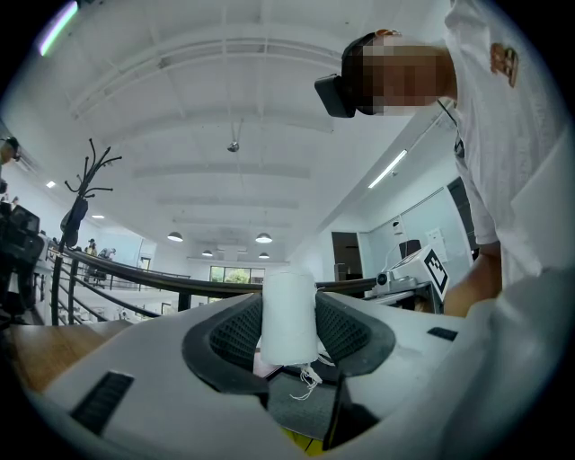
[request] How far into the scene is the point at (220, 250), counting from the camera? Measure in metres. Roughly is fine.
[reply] 6.57 metres
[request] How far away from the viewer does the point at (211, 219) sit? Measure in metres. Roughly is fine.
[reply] 5.34 metres
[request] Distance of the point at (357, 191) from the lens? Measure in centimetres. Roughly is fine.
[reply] 214 centimetres
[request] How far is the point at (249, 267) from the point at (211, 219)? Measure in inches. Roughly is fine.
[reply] 117 inches
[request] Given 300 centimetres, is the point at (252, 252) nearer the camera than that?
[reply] nope
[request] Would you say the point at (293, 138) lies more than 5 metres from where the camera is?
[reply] nope
